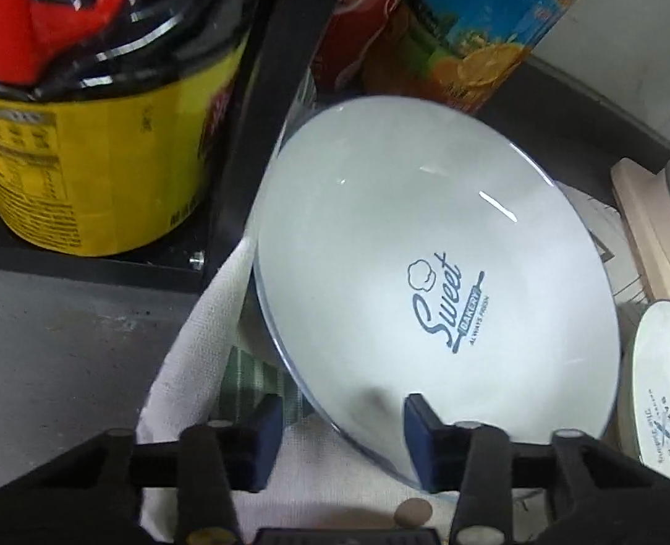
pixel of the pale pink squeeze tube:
No pale pink squeeze tube in this image
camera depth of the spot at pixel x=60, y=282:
16.5cm
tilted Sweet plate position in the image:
x=431, y=284
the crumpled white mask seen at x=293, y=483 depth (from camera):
Not in the image
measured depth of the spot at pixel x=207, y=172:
15.5cm
